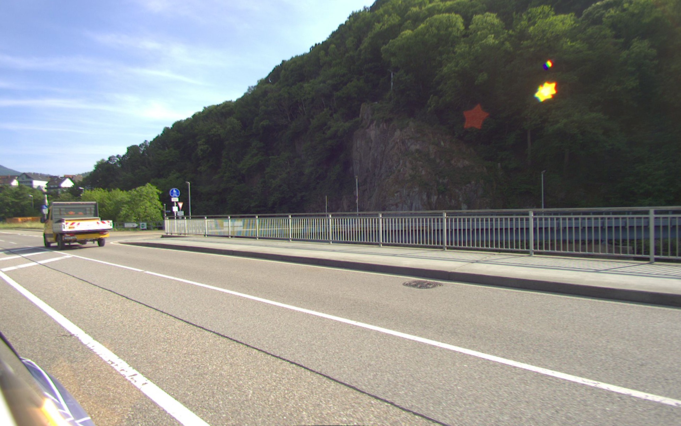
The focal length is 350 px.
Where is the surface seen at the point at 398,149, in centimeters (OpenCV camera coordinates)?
(1368, -1292, 7624)

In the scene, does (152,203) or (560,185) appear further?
(560,185)

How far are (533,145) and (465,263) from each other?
63.4 m

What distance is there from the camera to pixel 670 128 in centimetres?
5140

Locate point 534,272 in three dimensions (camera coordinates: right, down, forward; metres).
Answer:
(4.02, 1.19, 7.13)

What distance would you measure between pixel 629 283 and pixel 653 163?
60.8 meters

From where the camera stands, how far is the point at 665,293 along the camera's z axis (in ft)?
17.7

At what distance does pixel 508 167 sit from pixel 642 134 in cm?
1910

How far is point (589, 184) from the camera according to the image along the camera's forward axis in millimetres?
58244

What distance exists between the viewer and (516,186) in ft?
202

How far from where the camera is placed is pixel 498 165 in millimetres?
63802

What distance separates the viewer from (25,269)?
1111cm

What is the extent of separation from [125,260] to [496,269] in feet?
39.7

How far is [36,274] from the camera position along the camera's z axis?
9967 mm

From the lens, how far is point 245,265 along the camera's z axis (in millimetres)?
10744

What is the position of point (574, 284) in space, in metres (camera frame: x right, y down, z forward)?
(4.14, 1.21, 6.12)

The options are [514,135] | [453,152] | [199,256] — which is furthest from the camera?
[453,152]

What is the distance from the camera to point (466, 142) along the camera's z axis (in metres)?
70.5

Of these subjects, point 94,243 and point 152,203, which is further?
point 152,203

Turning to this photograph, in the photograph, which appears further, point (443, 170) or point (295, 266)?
point (443, 170)

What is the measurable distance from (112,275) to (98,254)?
7.80 metres

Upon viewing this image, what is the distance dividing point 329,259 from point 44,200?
7098cm

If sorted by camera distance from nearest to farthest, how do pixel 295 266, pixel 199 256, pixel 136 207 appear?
pixel 295 266
pixel 199 256
pixel 136 207
